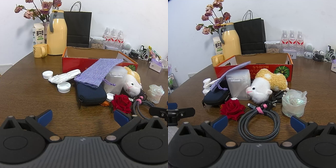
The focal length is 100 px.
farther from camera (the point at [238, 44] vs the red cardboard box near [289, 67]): point at [238, 44]
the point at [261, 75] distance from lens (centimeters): 27.4
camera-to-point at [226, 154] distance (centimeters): 4.2
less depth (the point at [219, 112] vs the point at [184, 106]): point at [219, 112]
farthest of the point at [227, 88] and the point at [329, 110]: point at [227, 88]
